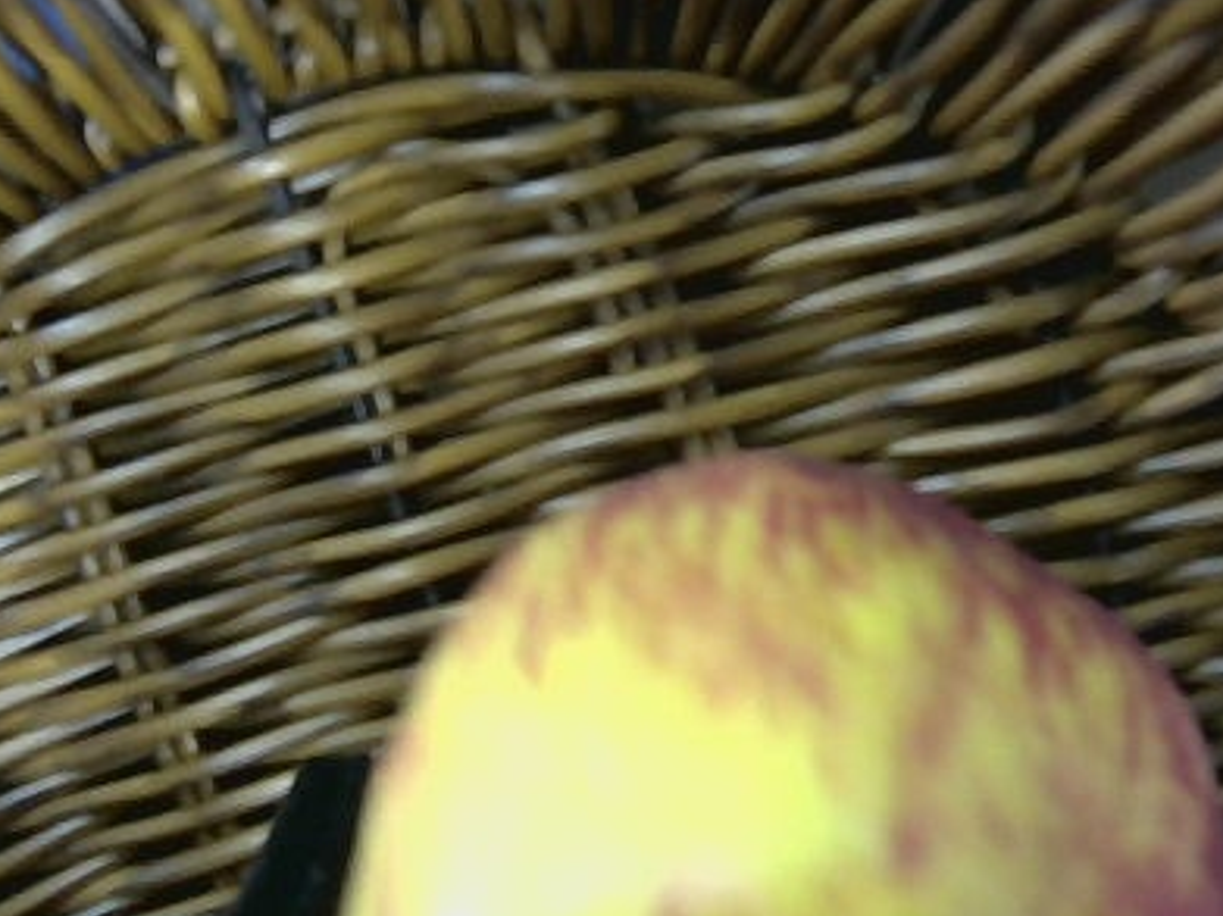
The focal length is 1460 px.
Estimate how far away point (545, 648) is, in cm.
11.3
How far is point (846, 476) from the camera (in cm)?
12.6
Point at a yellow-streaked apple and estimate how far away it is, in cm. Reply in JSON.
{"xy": [780, 789], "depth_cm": 10.0}
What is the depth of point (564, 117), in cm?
17.6
